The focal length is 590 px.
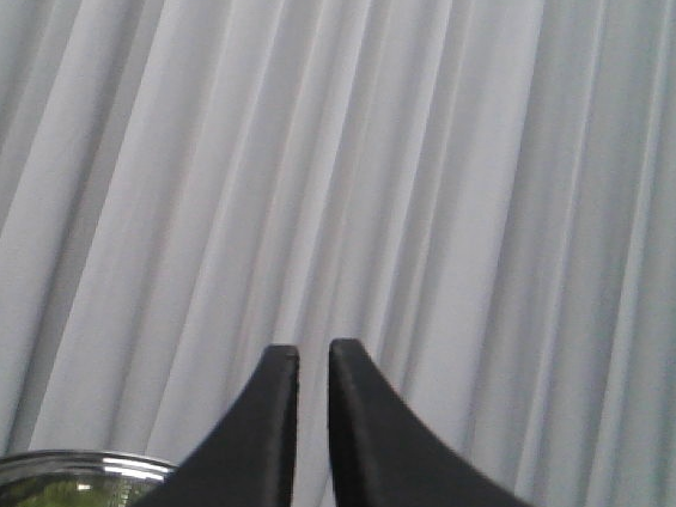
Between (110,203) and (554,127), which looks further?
(554,127)

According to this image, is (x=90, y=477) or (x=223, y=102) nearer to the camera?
(x=90, y=477)

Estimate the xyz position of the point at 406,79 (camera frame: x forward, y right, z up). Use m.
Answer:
(0.895, 0.103, 0.264)

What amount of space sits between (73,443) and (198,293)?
0.806 feet

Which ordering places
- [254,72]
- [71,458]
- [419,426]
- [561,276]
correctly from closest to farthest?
[419,426]
[71,458]
[254,72]
[561,276]

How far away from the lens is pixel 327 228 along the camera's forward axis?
856mm

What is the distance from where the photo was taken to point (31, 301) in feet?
2.510

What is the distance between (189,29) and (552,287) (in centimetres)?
66.1

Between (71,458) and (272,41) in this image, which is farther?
(272,41)

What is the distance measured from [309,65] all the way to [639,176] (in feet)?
1.780

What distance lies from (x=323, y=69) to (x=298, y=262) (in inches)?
11.59

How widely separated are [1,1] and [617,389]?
3.432 ft

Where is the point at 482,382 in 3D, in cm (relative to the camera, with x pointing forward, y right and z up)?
(91.9, 21.8, -19.4)

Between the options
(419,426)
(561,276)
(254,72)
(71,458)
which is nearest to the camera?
(419,426)

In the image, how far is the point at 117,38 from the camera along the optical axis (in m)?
0.819

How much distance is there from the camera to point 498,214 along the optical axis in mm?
905

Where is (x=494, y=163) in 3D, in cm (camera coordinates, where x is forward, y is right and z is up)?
(91.2, 23.8, 13.8)

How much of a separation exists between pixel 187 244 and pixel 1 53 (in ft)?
1.175

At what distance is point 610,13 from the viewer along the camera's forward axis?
0.974 meters

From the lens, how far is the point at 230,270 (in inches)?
32.39

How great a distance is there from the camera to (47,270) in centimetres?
77.2

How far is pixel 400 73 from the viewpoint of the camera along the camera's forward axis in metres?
0.893

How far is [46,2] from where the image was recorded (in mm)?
814
